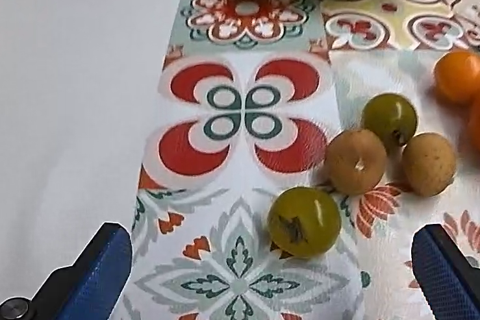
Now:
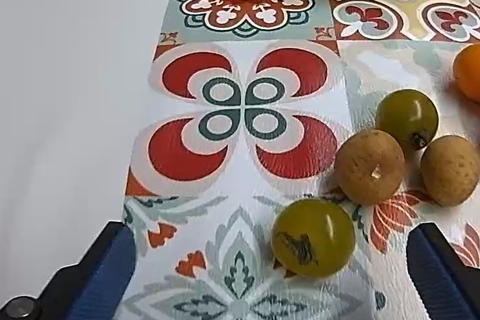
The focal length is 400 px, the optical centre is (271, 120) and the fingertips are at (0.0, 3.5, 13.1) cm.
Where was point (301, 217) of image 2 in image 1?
[293, 203]
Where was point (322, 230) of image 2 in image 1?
[311, 214]
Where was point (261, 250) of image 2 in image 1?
[259, 235]
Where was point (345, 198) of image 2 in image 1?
[335, 190]
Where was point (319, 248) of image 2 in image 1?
[308, 228]
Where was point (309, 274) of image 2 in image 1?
[301, 254]
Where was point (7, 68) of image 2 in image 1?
[24, 78]
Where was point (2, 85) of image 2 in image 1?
[20, 93]
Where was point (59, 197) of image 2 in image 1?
[77, 192]
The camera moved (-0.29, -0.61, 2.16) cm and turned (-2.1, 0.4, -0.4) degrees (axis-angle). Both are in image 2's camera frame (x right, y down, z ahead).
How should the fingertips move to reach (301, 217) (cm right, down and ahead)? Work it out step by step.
Match in image 1: (293, 203)
Lens distortion: small
Without the rotation = (293, 203) rotated by (2.1, -0.4, 0.4) degrees = (290, 188)
Shift in y = 188 - 217 = -29 px
Pixels from centre = 188 - 120 = 68 px
Depth = (focal length * move down - pixels from centre * move ahead) / shift = (400 * (-0.61) - 68 * 2.16) / (-29) = (-244 - 146.88) / (-29) = -390.88 / (-29) = 13.5 cm
Right of the camera = (x - centre x) * depth / focal length = (301 - 271) * 13.5 / 400 = 1.0 cm
Down from the camera = (y - centre y) * depth / focal length = (217 - 120) * 13.5 / 400 = 3.3 cm
From the fingertips = (right, down, depth) - fingertips = (1.0, 3.3, 13.5) - (0.0, 3.5, 13.1) = (1.0, -0.2, 0.4) cm
Between the fingers? yes
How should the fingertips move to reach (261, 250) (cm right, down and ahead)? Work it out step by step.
Match in image 1: (259, 235)
Lens distortion: small
Without the rotation = (259, 235) rotated by (2.1, -0.4, 0.4) degrees = (256, 219)
Shift in y = 219 - 250 = -31 px
Pixels from centre = 219 - 120 = 99 px
Depth = (focal length * move down - pixels from centre * move ahead) / shift = (400 * (-0.61) - 99 * 2.16) / (-31) = (-244 - 213.84) / (-31) = -457.84 / (-31) = 14.8 cm
Right of the camera: about -0.4 cm
Down from the camera: about 5.0 cm
From the fingertips = (right, down, depth) - fingertips = (-0.4, 5.0, 14.8) - (0.0, 3.5, 13.1) = (-0.4, 1.5, 1.7) cm
Between the fingers? no
